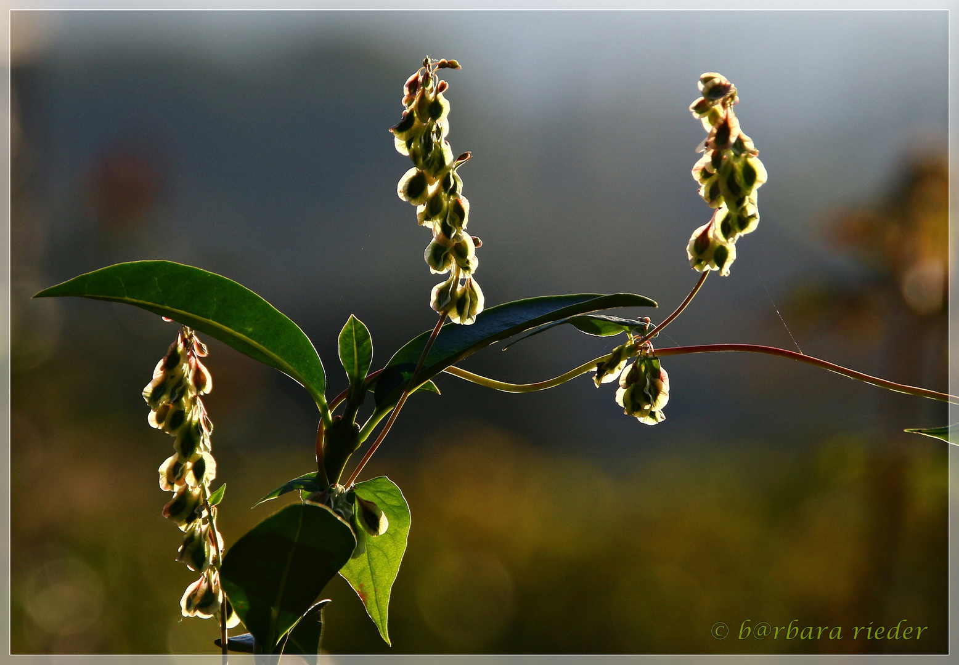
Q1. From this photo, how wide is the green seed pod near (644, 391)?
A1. 1.0 cm

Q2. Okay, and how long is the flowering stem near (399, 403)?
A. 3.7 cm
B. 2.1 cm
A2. A. 3.7 cm

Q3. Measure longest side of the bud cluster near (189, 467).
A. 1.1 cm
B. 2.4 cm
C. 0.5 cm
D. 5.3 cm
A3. D. 5.3 cm

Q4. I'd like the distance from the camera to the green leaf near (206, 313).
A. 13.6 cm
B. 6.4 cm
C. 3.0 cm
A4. A. 13.6 cm

